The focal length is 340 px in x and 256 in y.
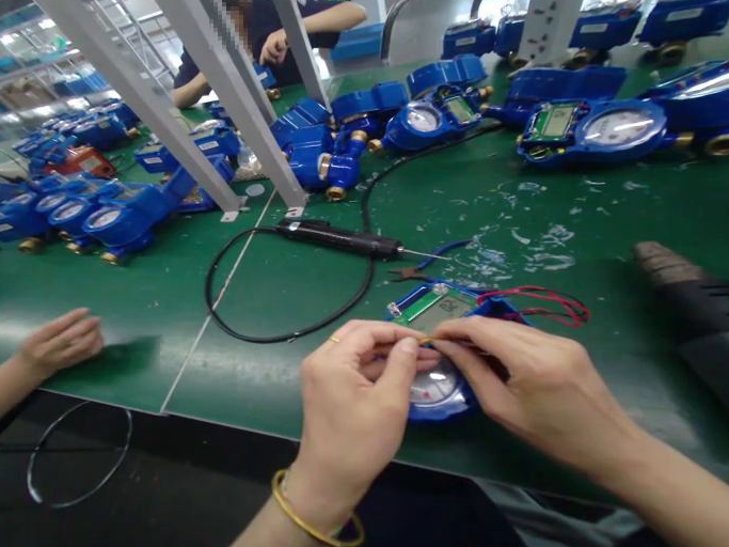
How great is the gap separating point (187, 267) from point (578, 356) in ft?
1.662

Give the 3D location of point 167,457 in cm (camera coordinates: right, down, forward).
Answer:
(-57.9, 70.4, 98.9)

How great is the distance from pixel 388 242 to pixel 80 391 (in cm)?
47.5

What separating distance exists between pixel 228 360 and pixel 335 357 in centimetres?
25.4

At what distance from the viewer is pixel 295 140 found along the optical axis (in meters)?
0.565

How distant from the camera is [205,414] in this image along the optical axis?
14.56 inches

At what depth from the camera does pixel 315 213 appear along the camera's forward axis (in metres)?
0.545

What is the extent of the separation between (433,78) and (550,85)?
0.656ft

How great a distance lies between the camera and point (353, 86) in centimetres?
126.5

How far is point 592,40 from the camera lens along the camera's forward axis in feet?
2.260

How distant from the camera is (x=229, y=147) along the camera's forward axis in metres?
0.632

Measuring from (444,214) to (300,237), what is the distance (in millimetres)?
215

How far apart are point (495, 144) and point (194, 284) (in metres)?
0.620

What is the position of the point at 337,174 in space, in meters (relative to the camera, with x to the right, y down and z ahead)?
(-0.047, -0.217, 0.528)

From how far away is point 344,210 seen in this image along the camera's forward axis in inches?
21.44

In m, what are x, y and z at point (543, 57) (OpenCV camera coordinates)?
(0.236, -0.387, 0.451)

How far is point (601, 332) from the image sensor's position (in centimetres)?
37.5

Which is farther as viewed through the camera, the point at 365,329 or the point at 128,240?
the point at 128,240

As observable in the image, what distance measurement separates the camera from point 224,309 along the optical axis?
0.450m
